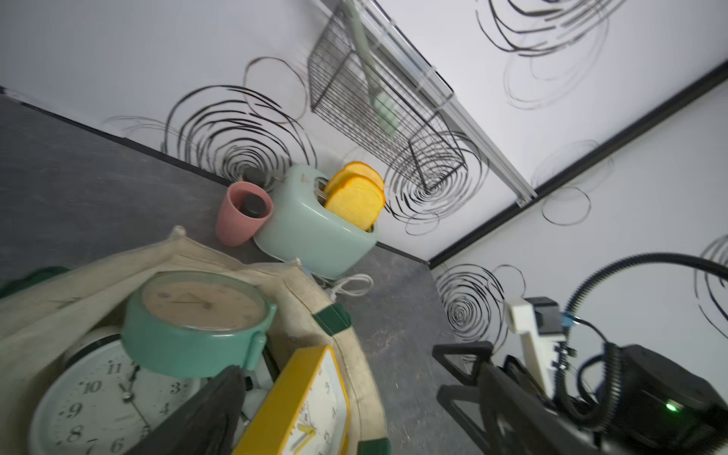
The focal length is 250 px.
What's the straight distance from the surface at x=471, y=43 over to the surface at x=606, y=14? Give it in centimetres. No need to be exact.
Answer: ~27 cm
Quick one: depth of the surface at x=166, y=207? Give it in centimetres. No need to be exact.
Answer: ~45 cm
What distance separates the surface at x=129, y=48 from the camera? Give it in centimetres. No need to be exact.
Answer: ~41 cm
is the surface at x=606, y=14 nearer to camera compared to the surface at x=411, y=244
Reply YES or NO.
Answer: YES
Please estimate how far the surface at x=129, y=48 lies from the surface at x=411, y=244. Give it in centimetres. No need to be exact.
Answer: ~84 cm
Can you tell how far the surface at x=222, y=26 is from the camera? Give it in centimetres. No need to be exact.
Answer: ~41 cm
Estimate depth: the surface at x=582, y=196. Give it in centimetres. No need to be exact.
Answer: ~75 cm
